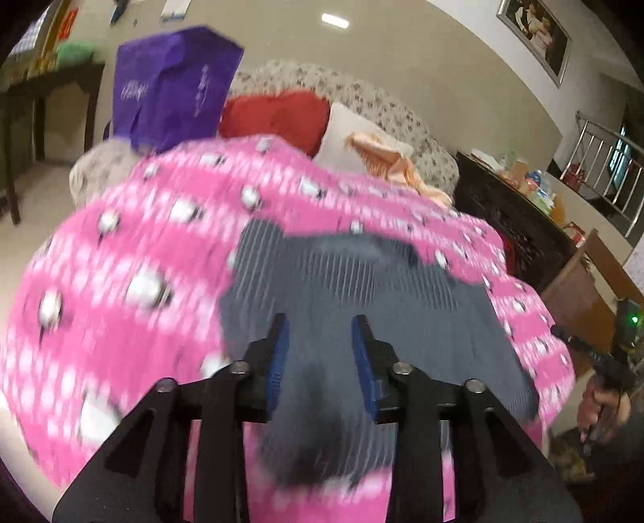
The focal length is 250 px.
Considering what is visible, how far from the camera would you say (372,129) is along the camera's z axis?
0.884 metres

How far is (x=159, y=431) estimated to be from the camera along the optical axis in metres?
0.046

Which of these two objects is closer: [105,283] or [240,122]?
[105,283]

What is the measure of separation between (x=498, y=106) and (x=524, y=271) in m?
1.201

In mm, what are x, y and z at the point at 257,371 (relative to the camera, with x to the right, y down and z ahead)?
(-22, 38, 79)

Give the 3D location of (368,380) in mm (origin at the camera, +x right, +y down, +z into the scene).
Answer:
(17, 41, 78)

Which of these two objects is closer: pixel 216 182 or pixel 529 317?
pixel 216 182

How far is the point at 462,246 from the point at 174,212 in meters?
0.623

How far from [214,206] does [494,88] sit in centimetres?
186.3

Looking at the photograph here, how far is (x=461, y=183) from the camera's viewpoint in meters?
1.298

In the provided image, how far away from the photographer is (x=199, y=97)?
0.479m

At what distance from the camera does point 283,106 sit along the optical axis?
2.571ft

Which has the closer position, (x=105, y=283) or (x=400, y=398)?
(x=400, y=398)

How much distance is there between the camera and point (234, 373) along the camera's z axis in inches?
2.92

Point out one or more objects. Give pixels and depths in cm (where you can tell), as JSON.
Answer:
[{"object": "dark cabinet", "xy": [514, 225], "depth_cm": 90.8}, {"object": "peach cloth", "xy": [386, 157], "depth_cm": 82.0}, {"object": "grey striped garment", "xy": [362, 290]}, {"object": "pink penguin blanket", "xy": [120, 281], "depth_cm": 19.2}, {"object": "red cushion", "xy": [278, 117], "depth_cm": 78.6}, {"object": "purple bag", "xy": [173, 84], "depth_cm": 39.8}]

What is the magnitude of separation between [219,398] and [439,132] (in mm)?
1624

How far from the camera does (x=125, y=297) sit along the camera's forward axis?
0.184 meters

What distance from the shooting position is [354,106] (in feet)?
2.994
